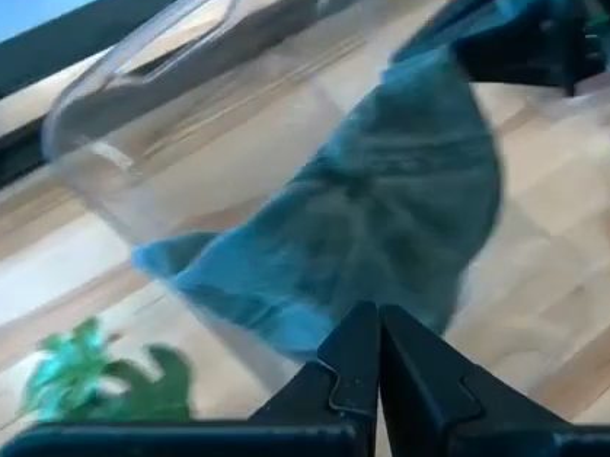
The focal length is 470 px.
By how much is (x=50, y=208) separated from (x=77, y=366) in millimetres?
99

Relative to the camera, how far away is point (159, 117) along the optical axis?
31.9cm

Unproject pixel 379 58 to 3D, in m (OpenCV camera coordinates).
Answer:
(0.055, -0.124, 0.345)

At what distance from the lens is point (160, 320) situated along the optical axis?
0.312m

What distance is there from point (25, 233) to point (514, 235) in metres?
0.339

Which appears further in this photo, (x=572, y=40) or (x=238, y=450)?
(x=572, y=40)

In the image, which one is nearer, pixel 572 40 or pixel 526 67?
pixel 572 40

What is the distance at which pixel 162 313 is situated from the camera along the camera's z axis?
0.313 meters

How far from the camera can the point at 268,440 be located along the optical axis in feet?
0.115

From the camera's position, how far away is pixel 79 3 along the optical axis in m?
0.311

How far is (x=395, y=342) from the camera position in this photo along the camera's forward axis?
0.275 feet

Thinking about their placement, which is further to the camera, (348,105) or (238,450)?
(348,105)

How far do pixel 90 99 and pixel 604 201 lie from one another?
1.283 feet

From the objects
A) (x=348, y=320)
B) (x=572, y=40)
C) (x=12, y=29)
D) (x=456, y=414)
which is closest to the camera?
(x=456, y=414)

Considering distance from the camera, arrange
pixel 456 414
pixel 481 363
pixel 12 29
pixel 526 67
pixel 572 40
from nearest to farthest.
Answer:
1. pixel 456 414
2. pixel 572 40
3. pixel 526 67
4. pixel 12 29
5. pixel 481 363

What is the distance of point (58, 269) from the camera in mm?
305

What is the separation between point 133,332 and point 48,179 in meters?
0.109

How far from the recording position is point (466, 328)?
1.135 feet

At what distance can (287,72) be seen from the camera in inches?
13.13

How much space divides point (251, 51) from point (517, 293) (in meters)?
0.266

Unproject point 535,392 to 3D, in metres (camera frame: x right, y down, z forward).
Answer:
(0.182, 0.129, 0.352)

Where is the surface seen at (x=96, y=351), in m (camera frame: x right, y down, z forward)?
(-0.130, 0.078, 0.305)

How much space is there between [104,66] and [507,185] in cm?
29.5
